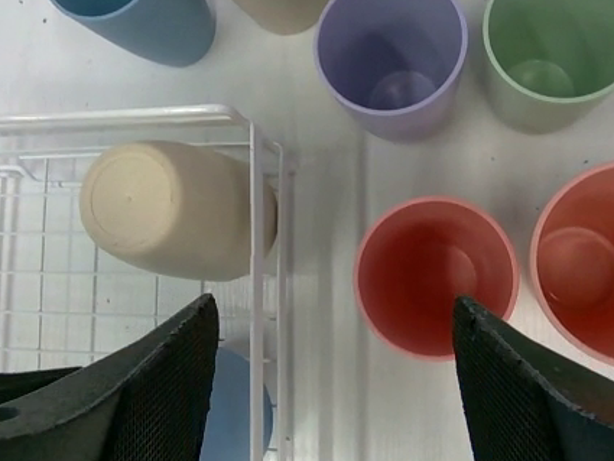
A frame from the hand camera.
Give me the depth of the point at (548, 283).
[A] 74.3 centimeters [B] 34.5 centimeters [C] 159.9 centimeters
B
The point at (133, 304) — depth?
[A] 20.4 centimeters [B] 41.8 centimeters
B
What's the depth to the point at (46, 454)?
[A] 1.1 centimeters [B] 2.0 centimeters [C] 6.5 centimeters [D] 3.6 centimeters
C
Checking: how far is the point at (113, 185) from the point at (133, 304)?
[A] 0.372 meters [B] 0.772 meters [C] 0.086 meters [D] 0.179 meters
D
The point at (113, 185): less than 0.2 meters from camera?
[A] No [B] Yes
A
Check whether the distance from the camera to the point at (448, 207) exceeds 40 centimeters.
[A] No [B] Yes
A
